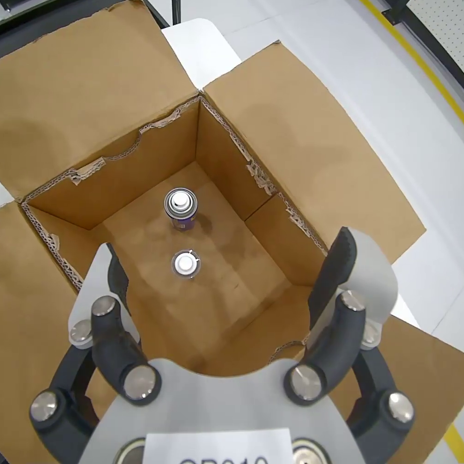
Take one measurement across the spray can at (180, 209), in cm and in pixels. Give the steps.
Real size ≈ 4.2 cm
Opposite edges: (164, 209), (196, 209)
Size in pixels = 196 - 164 = 32 px
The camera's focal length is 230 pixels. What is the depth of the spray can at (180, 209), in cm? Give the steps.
Distance = focal length * real size / size in pixels = 230 * 4.2 / 32 = 30.2 cm
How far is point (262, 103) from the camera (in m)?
0.27
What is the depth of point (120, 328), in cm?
7.9
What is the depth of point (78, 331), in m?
0.08
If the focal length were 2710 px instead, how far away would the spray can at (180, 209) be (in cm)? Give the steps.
Distance = focal length * real size / size in pixels = 2710 * 4.2 / 32 = 355.7 cm
